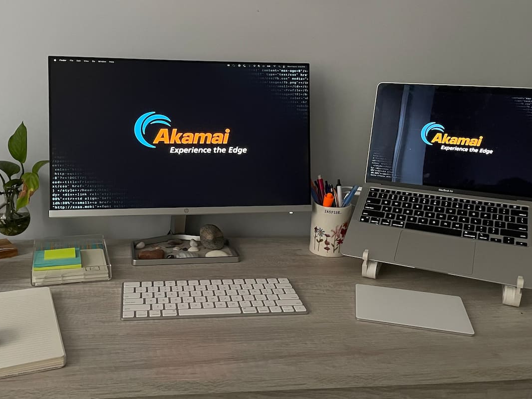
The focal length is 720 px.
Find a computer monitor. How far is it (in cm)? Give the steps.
Pixel: (178, 138)
Edges: (51, 136), (309, 138)
Span in pixels = sqrt((309 - 51)**2 + (138 - 136)**2) = 258 px
Actual span ~ 46.0 cm
Depth = focal length * actual span / span in pixels = 720 * 46.0 / 258 = 128.4 cm
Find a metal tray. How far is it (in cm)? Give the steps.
Pixel: (180, 260)
Edges: (131, 250), (238, 255)
Span in pixels = sqrt((238 - 131)**2 + (255 - 250)**2) = 107 px
Actual span ~ 18.8 cm
Depth = focal length * actual span / span in pixels = 720 * 18.8 / 107 = 126.5 cm
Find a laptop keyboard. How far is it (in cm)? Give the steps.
Pixel: (447, 216)
Edges: (365, 204), (527, 226)
Span in pixels = sqrt((527 - 365)**2 + (226 - 204)**2) = 163 px
Actual span ~ 28.4 cm
Depth = focal length * actual span / span in pixels = 720 * 28.4 / 163 = 125.4 cm
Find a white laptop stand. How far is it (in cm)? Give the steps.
Pixel: (507, 291)
Edges: (362, 263), (521, 293)
Span in pixels = sqrt((521 - 362)**2 + (293 - 263)**2) = 162 px
Actual span ~ 25.4 cm
Depth = focal length * actual span / span in pixels = 720 * 25.4 / 162 = 112.9 cm
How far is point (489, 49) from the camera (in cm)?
142.5
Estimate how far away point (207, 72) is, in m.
1.28
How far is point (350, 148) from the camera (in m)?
1.44
